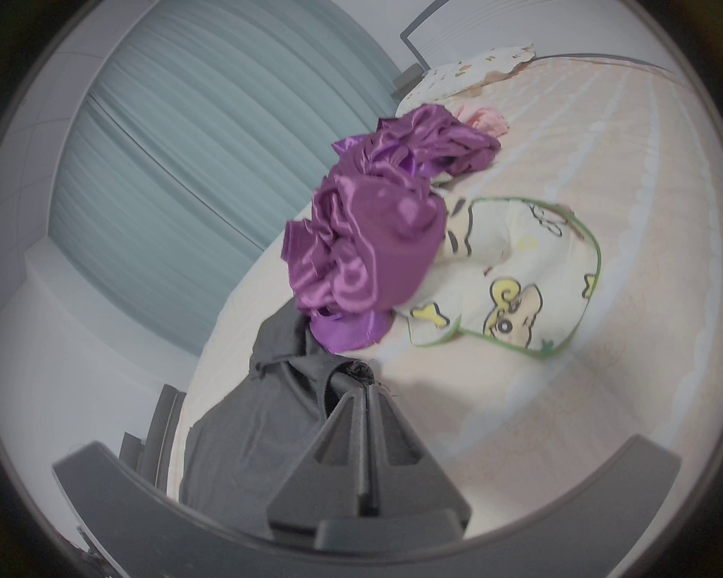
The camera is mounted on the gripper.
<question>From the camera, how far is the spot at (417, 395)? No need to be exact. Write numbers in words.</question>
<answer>Eleven centimetres</answer>
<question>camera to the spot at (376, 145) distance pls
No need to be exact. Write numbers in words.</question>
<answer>Twenty-one centimetres</answer>
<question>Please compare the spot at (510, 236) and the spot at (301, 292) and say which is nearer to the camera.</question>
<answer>The spot at (510, 236)</answer>
